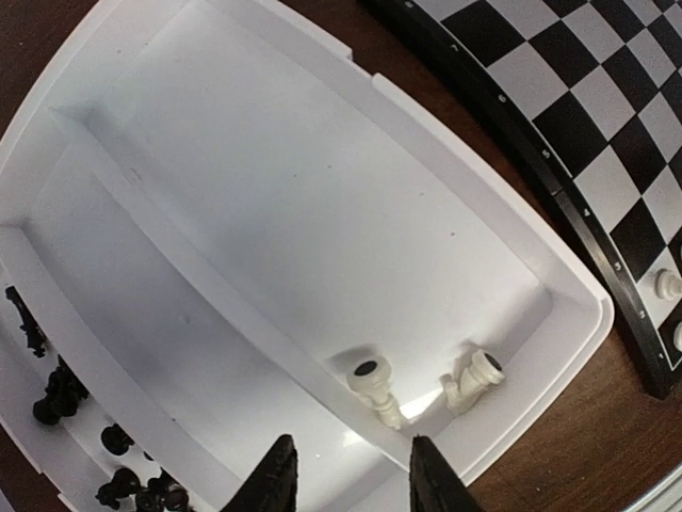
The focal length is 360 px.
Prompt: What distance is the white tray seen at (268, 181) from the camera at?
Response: 15.7 centimetres

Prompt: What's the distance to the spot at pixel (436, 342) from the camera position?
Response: 15.7 centimetres

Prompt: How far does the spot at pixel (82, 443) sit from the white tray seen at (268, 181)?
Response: 19.8 centimetres

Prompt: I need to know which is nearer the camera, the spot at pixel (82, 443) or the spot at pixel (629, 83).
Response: The spot at pixel (629, 83)

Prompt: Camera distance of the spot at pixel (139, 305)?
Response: 16.1 centimetres

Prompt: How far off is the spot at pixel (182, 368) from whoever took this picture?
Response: 16.1 centimetres

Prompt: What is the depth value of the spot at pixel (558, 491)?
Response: 16.2 centimetres

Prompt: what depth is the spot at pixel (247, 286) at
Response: 15.9 centimetres

